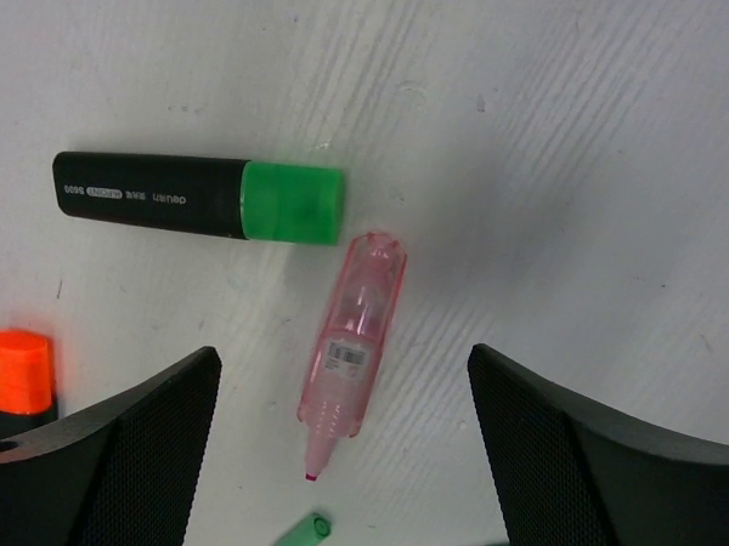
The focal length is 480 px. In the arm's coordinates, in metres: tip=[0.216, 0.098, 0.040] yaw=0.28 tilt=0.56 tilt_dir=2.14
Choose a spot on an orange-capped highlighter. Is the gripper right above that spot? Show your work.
Orange-capped highlighter: at (17, 354)
Going straight down, the gripper lands at: (358, 319)
Error right in the image: about -0.143 m
Error up in the image: about -0.024 m
Image right, in the arm's axes = (cos(yaw), sin(yaw)) = (cos(0.28), sin(0.28)) = (0.961, 0.276)
Image up, in the arm's axes = (-sin(yaw), cos(yaw)) = (-0.276, 0.961)
Move = error right * image right + error up * image up = -0.143 * (0.961, 0.276) + (-0.024) * (-0.276, 0.961) = (-0.131, -0.063) m
Target = tip + move = (0.216, 0.098) + (-0.131, -0.063) = (0.085, 0.035) m
Length of the move = sqrt((-0.131)^2 + (-0.063)^2) = 0.145 m
Lined up (within 0.02 m)? 0.145 >= 0.02, so no
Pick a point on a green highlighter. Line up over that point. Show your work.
Green highlighter: at (314, 528)
Going straight down, the gripper lands at: (358, 319)
Error right in the image: about -0.021 m
Error up in the image: about -0.108 m
Image right, in the arm's axes = (cos(yaw), sin(yaw)) = (cos(0.28), sin(0.28)) = (0.961, 0.276)
Image up, in the arm's axes = (-sin(yaw), cos(yaw)) = (-0.276, 0.961)
Move = error right * image right + error up * image up = -0.021 * (0.961, 0.276) + (-0.108) * (-0.276, 0.961) = (0.010, -0.110) m
Target = tip + move = (0.216, 0.098) + (0.010, -0.110) = (0.226, -0.012) m
Length of the move = sqrt(0.010^2 + (-0.110)^2) = 0.110 m
Lined up before moving (within 0.02 m)? 0.110 >= 0.02, so no
